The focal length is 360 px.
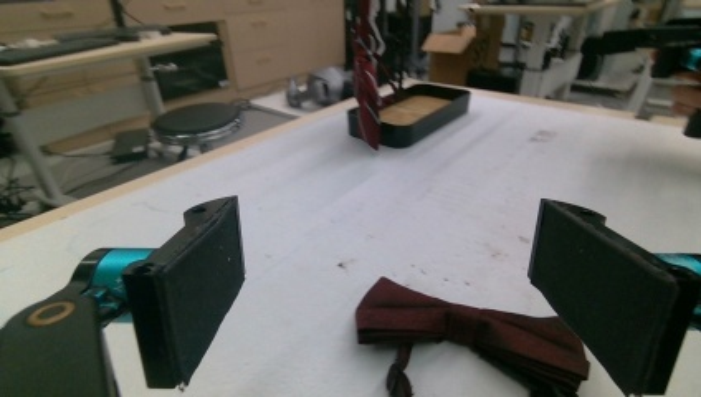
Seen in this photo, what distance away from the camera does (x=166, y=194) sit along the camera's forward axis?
363 millimetres

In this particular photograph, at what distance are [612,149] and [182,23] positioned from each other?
2.585 metres

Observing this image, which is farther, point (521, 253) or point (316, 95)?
point (316, 95)

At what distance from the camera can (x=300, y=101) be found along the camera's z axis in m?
2.579

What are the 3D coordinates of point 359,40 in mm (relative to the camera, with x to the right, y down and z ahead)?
(10, -180, 409)

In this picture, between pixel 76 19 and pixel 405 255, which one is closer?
pixel 405 255

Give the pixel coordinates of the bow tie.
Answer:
(470,328)

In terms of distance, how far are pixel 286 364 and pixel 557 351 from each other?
142 millimetres

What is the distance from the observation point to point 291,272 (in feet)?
0.853

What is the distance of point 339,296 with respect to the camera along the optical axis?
9.36 inches

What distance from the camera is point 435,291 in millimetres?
239

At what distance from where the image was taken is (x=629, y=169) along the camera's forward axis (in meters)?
0.381

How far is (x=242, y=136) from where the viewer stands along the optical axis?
2226 mm

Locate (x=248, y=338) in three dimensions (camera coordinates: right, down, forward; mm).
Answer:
(-60, 83, 212)

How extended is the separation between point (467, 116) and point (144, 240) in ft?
1.467

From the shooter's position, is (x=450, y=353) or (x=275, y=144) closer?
(x=450, y=353)

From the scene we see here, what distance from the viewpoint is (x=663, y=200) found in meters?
0.327
